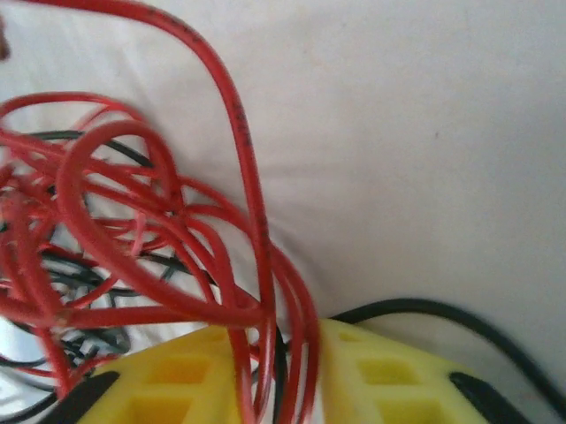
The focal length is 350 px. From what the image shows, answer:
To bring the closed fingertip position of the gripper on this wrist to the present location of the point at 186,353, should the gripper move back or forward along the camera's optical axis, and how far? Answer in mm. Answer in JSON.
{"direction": "back", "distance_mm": 22}

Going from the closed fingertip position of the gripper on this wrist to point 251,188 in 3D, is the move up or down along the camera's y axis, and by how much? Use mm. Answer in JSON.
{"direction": "up", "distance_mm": 39}

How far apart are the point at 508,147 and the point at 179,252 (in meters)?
0.09

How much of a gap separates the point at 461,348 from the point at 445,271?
0.02m

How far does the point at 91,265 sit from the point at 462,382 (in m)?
0.15

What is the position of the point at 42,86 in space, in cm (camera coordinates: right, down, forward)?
(-12.4, -6.6, 17.9)

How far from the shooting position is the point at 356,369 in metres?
0.07

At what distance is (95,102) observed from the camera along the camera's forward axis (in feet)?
0.48

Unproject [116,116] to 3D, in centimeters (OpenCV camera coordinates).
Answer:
(-6.8, -3.9, 14.2)

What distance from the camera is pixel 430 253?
0.247ft

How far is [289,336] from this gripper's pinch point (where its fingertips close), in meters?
0.002

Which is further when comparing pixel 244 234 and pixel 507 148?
pixel 244 234

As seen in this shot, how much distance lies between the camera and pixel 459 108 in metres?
0.07

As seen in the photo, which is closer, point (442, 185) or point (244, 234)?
point (442, 185)

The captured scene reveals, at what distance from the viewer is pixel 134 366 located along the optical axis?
6.6 centimetres

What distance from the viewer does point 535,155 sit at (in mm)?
62

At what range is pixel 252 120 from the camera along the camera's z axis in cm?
10.0

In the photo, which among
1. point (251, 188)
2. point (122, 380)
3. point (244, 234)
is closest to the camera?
point (122, 380)

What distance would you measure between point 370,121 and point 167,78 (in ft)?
0.25

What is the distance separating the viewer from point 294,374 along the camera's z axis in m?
0.09

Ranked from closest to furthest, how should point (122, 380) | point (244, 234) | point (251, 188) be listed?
1. point (122, 380)
2. point (251, 188)
3. point (244, 234)

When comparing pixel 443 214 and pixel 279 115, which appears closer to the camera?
pixel 443 214

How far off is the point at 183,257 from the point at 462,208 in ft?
0.26

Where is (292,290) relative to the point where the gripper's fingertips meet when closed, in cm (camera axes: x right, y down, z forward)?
(0.2, -1.2, 0.0)

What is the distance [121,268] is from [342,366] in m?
0.05

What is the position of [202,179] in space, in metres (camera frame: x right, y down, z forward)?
(-0.026, -0.011, 0.115)

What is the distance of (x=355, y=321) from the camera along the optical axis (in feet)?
0.29
